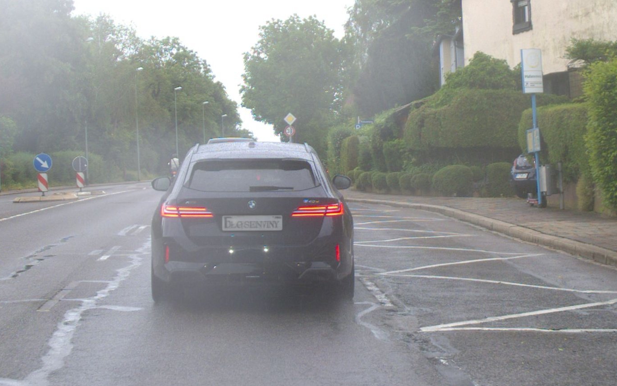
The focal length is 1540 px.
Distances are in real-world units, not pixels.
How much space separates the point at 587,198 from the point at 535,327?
61.7ft

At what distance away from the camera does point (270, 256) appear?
13.2 meters

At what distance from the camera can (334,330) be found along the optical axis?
1314 cm

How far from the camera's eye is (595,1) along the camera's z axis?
46356 mm

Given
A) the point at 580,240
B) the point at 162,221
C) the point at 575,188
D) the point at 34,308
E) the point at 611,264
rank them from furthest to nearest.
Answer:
the point at 575,188 → the point at 580,240 → the point at 611,264 → the point at 34,308 → the point at 162,221

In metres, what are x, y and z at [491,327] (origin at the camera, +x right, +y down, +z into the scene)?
(1.46, 1.06, 12.37)

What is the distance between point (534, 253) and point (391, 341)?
9802 mm

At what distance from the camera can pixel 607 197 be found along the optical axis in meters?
29.1

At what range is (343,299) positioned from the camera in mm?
13279

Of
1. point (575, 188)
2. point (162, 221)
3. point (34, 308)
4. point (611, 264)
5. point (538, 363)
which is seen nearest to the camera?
point (538, 363)

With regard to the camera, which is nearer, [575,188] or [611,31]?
[575,188]

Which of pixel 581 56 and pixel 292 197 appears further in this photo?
pixel 581 56

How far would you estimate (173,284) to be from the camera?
13.1 m

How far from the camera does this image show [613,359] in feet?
34.4

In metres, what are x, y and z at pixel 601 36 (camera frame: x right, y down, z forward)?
(8.74, -4.63, 46.13)

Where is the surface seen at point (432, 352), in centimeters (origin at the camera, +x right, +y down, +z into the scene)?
(87, 112, 1093)

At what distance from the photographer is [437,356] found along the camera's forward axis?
10626mm

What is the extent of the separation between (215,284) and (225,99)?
5.15 feet

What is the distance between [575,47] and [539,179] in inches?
467

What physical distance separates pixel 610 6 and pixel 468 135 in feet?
22.3

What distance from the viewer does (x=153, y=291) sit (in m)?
13.1

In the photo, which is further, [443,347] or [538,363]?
[443,347]

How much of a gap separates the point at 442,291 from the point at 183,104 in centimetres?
370
